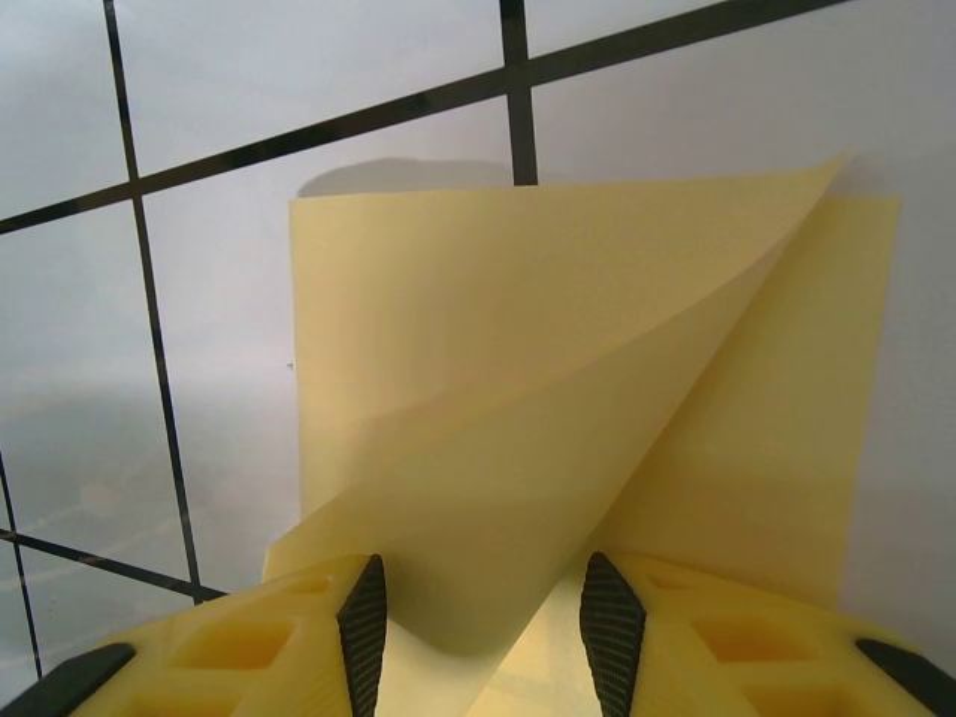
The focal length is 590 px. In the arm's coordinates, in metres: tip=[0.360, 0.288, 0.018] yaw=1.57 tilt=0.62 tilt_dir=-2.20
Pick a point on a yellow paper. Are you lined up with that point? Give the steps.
Yellow paper: pixel (568, 417)
Going straight down, the gripper lands at: (504, 571)
Gap right in the image: about 0.012 m
Gap up in the image: about 0.026 m
Image right, in the arm's axes = (cos(yaw), sin(yaw)) = (cos(1.57), sin(1.57)) = (0.001, 1.000)
Image up, in the arm's axes = (-sin(yaw), cos(yaw)) = (-1.000, 0.001)
Move = gap right * image right + gap up * image up = 0.012 * (0.001, 1.000) + 0.026 * (-1.000, 0.001) = (-0.026, 0.012) m
New position = tip + move = (0.360, 0.288) + (-0.026, 0.012) = (0.334, 0.300) m
Distance to move = sqrt((-0.026)^2 + 0.012^2) = 0.029 m
Lined up (within 0.02 m)? 0.029 >= 0.02, so no
